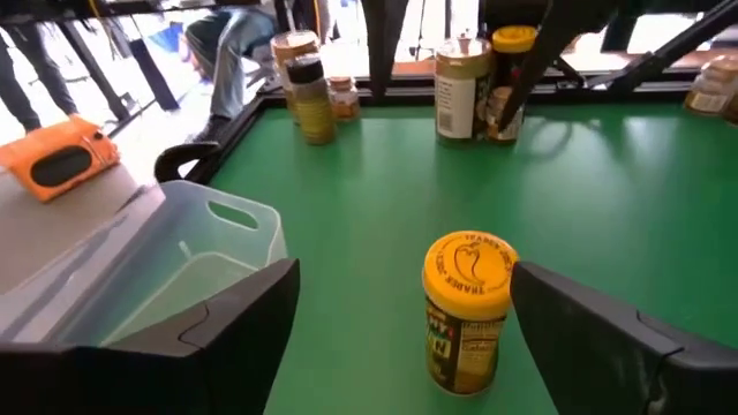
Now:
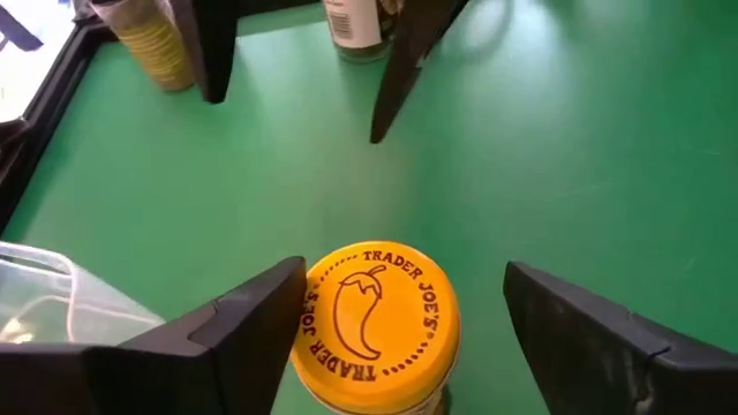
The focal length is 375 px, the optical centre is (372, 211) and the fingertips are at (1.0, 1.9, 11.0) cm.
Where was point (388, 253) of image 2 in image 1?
[478, 236]
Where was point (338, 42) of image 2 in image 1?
[440, 131]
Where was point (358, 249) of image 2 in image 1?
[462, 234]
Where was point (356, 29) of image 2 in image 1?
[455, 126]
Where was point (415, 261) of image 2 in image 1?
[495, 240]
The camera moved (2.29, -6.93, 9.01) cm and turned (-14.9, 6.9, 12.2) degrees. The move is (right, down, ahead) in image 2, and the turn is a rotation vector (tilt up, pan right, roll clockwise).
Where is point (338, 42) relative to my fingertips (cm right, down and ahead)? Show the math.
Match in image 1: (440, 131)
Lens distortion: small
With the camera's turn undone = (440, 131) rotated by (14.9, -6.9, -12.2) degrees = (368, 13)
Parallax in x = 368 - 338 = 30 px
Pixels from centre = 368 - 372 = -4 px
Depth = (focal length × move right - pixels from centre × move ahead) / parallax = (375 × 2.29 - (-4) × 9.01) / 30 = (858.75 - (-36.04)) / 30 = 894.79 / 30 = 29.8 cm
Right of the camera ≈ -2.7 cm
Down from the camera ≈ -13.6 cm
From the fingertips = (right, down, depth) - fingertips = (-2.7, -13.6, 29.8) - (1.0, 1.9, 11.0) = (-3.7, -15.5, 18.8) cm
Would the fingertips close on that exact spot? no
